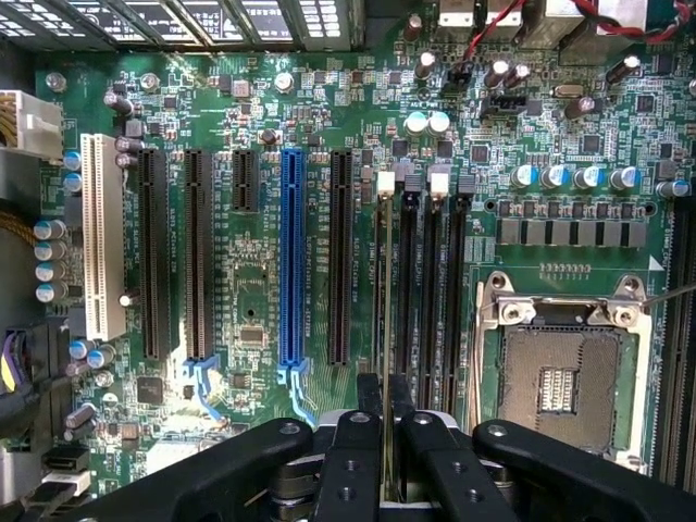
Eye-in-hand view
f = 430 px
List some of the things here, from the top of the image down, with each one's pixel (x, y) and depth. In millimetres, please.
1. silver cylindrical capacitor: [425, 63]; 164 mm
2. silver cylindrical capacitor: [630, 64]; 160 mm
3. silver cylindrical capacitor: [519, 73]; 163 mm
4. silver cylindrical capacitor: [496, 73]; 164 mm
5. silver cylindrical capacitor: [122, 106]; 176 mm
6. silver cylindrical capacitor: [581, 107]; 164 mm
7. blue expansion slot: [293, 176]; 174 mm
8. silver cylindrical capacitor: [588, 177]; 169 mm
9. silver cylindrical capacitor: [552, 177]; 169 mm
10. silver cylindrical capacitor: [622, 178]; 168 mm
11. white PCI slot: [102, 188]; 170 mm
12. black expansion slot: [152, 188]; 174 mm
13. silver cylindrical capacitor: [676, 188]; 167 mm
14. black expansion slot: [340, 196]; 176 mm
15. black expansion slot: [408, 224]; 178 mm
16. silver cylindrical capacitor: [44, 230]; 179 mm
17. black expansion slot: [199, 261]; 177 mm
18. silver cylindrical capacitor: [49, 271]; 181 mm
19. silver cylindrical capacitor: [49, 291]; 181 mm
20. silver cylindrical capacitor: [77, 418]; 185 mm

